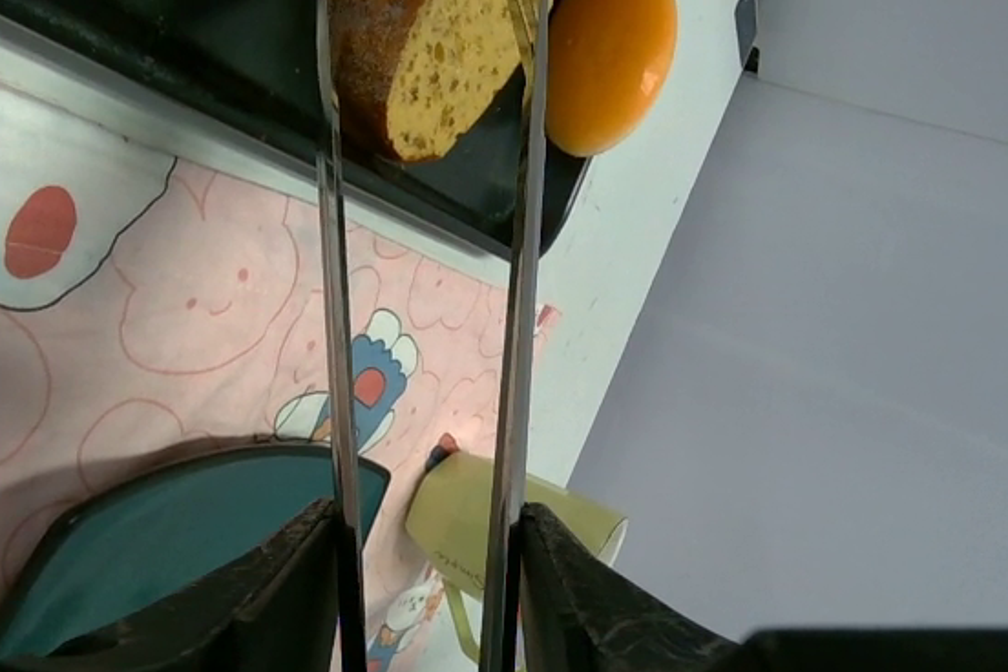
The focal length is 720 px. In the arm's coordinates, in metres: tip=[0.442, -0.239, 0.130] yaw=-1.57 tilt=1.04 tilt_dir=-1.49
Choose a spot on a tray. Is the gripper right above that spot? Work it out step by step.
Tray: at (227, 53)
Where the gripper would land: (85, 350)
Error right in the picture: about 0.067 m
Error up in the picture: about 0.054 m
Picture right, in the arm's axes = (cos(yaw), sin(yaw)) = (cos(-1.57), sin(-1.57)) = (0.001, -1.000)
Picture up, in the arm's axes = (-sin(yaw), cos(yaw)) = (1.000, 0.001)
Move = error right * picture right + error up * picture up = 0.067 * (0.001, -1.000) + 0.054 * (1.000, 0.001) = (0.054, -0.067) m
Target = tip + move = (0.442, -0.239) + (0.054, -0.067) = (0.496, -0.306) m
Length of the move = sqrt(0.054^2 + (-0.067)^2) = 0.086 m
Lined up (within 0.02 m)? 0.086 >= 0.02, so no
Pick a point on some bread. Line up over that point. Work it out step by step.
Bread: at (426, 59)
Where the gripper would land: (85, 350)
Error right in the picture: about 0.127 m
Error up in the picture: about 0.039 m
Picture right, in the arm's axes = (cos(yaw), sin(yaw)) = (cos(-1.57), sin(-1.57)) = (0.001, -1.000)
Picture up, in the arm's axes = (-sin(yaw), cos(yaw)) = (1.000, 0.001)
Move = error right * picture right + error up * picture up = 0.127 * (0.001, -1.000) + 0.039 * (1.000, 0.001) = (0.039, -0.127) m
Target = tip + move = (0.442, -0.239) + (0.039, -0.127) = (0.481, -0.366) m
Length of the move = sqrt(0.039^2 + (-0.127)^2) = 0.133 m
Lined up before the move (within 0.02 m)? 0.133 >= 0.02, so no
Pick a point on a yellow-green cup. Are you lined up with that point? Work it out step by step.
Yellow-green cup: at (446, 521)
Where the gripper would land: (85, 350)
Error right in the picture: about 0.130 m
Error up in the picture: about -0.206 m
Picture right, in the arm's axes = (cos(yaw), sin(yaw)) = (cos(-1.57), sin(-1.57)) = (0.001, -1.000)
Picture up, in the arm's axes = (-sin(yaw), cos(yaw)) = (1.000, 0.001)
Move = error right * picture right + error up * picture up = 0.130 * (0.001, -1.000) + (-0.206) * (1.000, 0.001) = (-0.206, -0.130) m
Target = tip + move = (0.442, -0.239) + (-0.206, -0.130) = (0.236, -0.369) m
Length of the move = sqrt((-0.206)^2 + (-0.130)^2) = 0.244 m
Lined up (within 0.02 m)? 0.244 >= 0.02, so no
